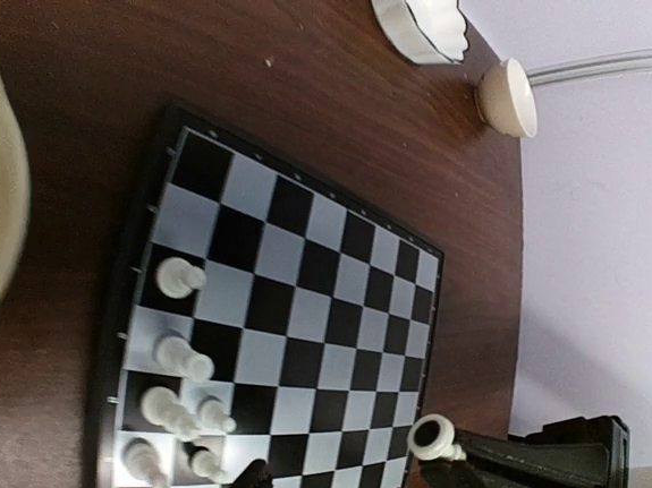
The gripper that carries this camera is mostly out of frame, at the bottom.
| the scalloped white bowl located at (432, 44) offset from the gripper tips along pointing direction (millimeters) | 313 |
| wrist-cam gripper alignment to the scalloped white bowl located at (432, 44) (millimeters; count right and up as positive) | 68, 165 |
